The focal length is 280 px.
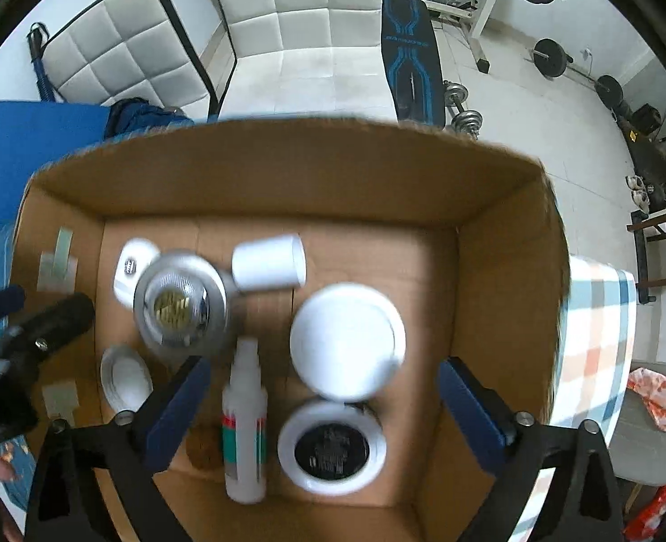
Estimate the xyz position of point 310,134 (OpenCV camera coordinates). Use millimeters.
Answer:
(-9, -55, 102)

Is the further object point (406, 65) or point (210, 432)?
point (406, 65)

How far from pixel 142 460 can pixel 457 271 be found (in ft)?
0.662

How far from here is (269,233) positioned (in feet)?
0.632

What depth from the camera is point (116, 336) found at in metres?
0.187

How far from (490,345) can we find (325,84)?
0.635m

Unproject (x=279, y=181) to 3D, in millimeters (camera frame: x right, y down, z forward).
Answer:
(-30, -50, 147)

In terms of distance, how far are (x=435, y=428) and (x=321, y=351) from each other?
122 mm

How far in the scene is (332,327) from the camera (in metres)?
0.139

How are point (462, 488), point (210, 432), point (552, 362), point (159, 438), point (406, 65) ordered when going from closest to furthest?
point (159, 438) → point (552, 362) → point (462, 488) → point (210, 432) → point (406, 65)

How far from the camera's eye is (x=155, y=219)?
0.638ft

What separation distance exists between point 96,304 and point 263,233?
18.3 cm

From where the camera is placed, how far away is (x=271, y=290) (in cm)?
19.0

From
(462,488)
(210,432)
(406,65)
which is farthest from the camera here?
(406,65)

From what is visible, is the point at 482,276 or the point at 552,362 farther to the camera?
the point at 482,276

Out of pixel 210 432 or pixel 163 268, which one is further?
pixel 210 432

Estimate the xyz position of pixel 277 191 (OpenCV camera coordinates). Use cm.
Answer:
(-3.3, -4.7, 15.9)

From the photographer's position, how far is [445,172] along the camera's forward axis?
119 millimetres

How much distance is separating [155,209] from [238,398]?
0.519 ft

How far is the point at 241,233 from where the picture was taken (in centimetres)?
19.3

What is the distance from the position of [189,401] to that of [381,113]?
0.577 meters

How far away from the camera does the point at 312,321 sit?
0.460 ft

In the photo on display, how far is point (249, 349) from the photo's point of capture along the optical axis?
0.173m
